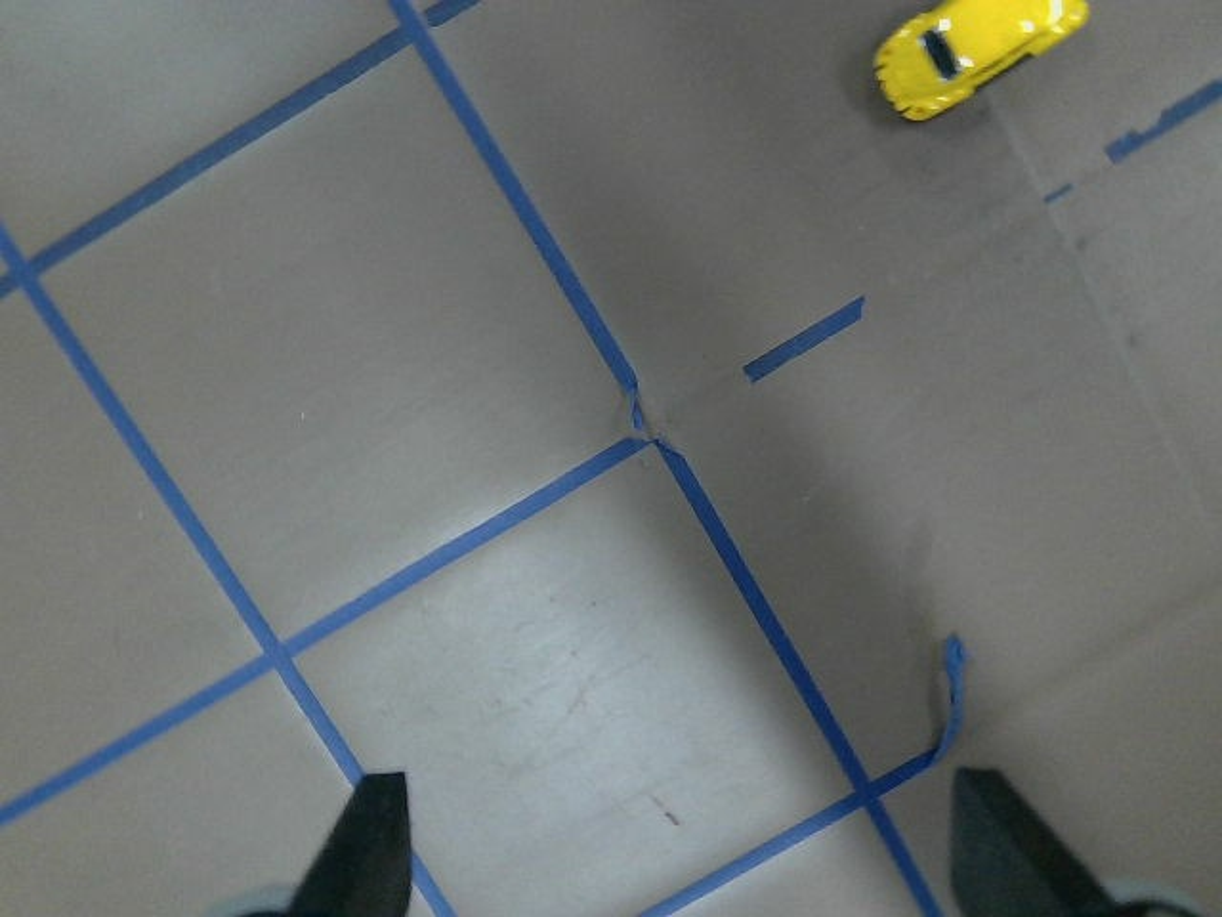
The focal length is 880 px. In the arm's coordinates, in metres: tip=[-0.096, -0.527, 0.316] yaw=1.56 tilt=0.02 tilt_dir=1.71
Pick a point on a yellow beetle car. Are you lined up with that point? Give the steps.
Yellow beetle car: at (957, 46)
Going straight down, the gripper lands at: (627, 508)
Offset right in the image ≈ 0.163 m
Offset up in the image ≈ 0.230 m
Image right, in the arm's axes = (cos(yaw), sin(yaw)) = (cos(1.56), sin(1.56)) = (0.011, 1.000)
Image up, in the arm's axes = (-sin(yaw), cos(yaw)) = (-1.000, 0.011)
Move = offset right × image right + offset up × image up = 0.163 × (0.011, 1.000) + 0.230 × (-1.000, 0.011) = (-0.228, 0.166) m
Target = tip + move = (-0.096, -0.527) + (-0.228, 0.166) = (-0.324, -0.361) m
Length of the move = √((-0.228)² + 0.166²) = 0.282 m
Lined up (within 0.02 m)? 0.282 ≥ 0.02, so no
